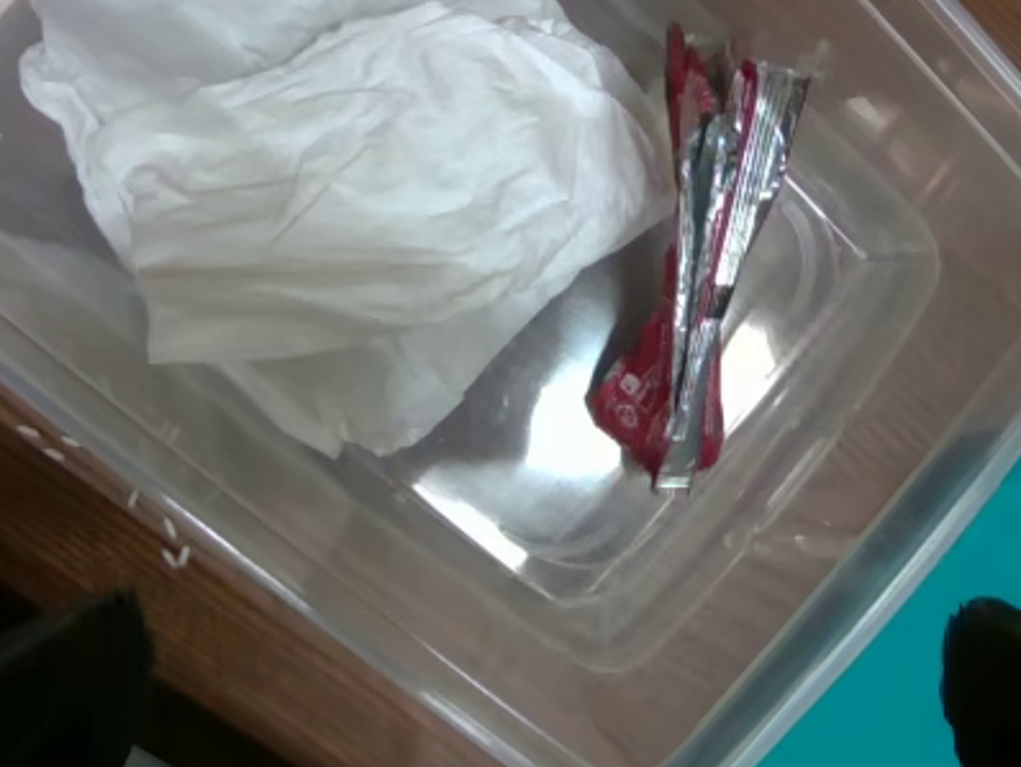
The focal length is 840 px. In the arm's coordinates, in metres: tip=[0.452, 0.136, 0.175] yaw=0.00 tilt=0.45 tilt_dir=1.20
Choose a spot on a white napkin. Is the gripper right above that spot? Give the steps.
White napkin: pixel (362, 152)
Going straight down, the gripper lands at: (457, 420)
Gap right in the picture ≈ -0.028 m
Gap up in the picture ≈ 0.078 m
Picture right, in the arm's axes = (cos(yaw), sin(yaw)) = (cos(0.00), sin(0.00)) = (1.000, 0.000)
Picture up, in the arm's axes = (-sin(yaw), cos(yaw)) = (0.000, 1.000)
Move = gap right * picture right + gap up * picture up = -0.028 * (1.000, 0.000) + 0.078 * (0.000, 1.000) = (-0.028, 0.078) m
New position = tip + move = (0.452, 0.136) + (-0.028, 0.078) = (0.424, 0.214) m
Distance to move = sqrt((-0.028)^2 + 0.078^2) = 0.083 m
Lined up (within 0.02 m)? 0.083 >= 0.02, so no
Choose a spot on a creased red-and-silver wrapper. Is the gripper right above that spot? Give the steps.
Creased red-and-silver wrapper: pixel (734, 98)
Going straight down, the gripper lands at: (457, 420)
Gap right in the picture ≈ 0.060 m
Gap up in the picture ≈ 0.087 m
Picture right, in the arm's axes = (cos(yaw), sin(yaw)) = (cos(0.00), sin(0.00)) = (1.000, 0.000)
Picture up, in the arm's axes = (-sin(yaw), cos(yaw)) = (0.000, 1.000)
Move = gap right * picture right + gap up * picture up = 0.060 * (1.000, 0.000) + 0.087 * (0.000, 1.000) = (0.060, 0.087) m
New position = tip + move = (0.452, 0.136) + (0.060, 0.087) = (0.512, 0.223) m
Distance to move = sqrt(0.060^2 + 0.087^2) = 0.106 m
Lined up (within 0.02 m)? 0.106 >= 0.02, so no
